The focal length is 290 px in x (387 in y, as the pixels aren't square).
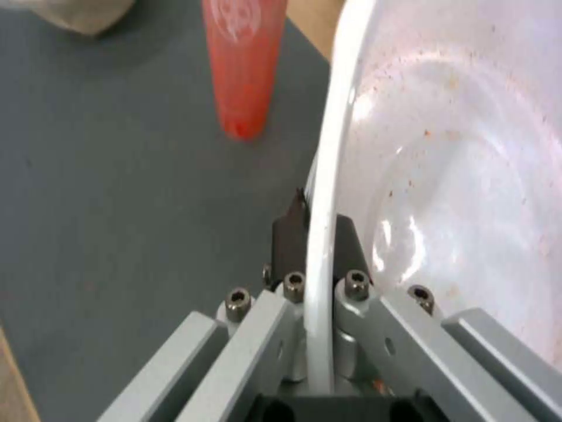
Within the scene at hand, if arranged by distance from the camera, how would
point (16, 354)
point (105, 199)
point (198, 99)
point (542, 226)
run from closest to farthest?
point (542, 226)
point (16, 354)
point (105, 199)
point (198, 99)

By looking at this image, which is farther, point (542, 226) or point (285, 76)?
point (285, 76)

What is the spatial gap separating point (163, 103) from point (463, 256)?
0.306 m

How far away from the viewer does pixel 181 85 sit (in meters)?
0.330

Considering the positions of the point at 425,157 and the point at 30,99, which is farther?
the point at 30,99

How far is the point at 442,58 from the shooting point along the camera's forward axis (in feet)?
0.536

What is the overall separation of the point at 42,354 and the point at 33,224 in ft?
0.295

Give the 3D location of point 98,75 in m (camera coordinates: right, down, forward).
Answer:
(-0.208, -0.116, 0.317)

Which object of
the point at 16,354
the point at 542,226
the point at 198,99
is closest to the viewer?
the point at 542,226

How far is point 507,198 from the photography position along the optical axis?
167 millimetres

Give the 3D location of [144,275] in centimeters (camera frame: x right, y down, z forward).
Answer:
(-12.4, 4.3, 25.5)

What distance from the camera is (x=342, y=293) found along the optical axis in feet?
0.317

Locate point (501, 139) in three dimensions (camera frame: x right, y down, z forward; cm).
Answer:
(13.1, -3.3, 16.7)

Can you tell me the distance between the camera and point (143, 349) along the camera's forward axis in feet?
0.774

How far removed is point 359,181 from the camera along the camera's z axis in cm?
16.9

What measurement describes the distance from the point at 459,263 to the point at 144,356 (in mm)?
240

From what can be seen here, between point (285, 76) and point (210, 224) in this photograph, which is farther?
point (285, 76)

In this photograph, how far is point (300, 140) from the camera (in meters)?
0.332

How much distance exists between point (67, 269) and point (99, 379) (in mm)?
79

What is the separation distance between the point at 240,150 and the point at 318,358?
24.8 centimetres

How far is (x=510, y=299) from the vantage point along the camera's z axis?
166mm

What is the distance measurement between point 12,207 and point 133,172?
4.10 inches

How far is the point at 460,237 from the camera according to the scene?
0.560 ft
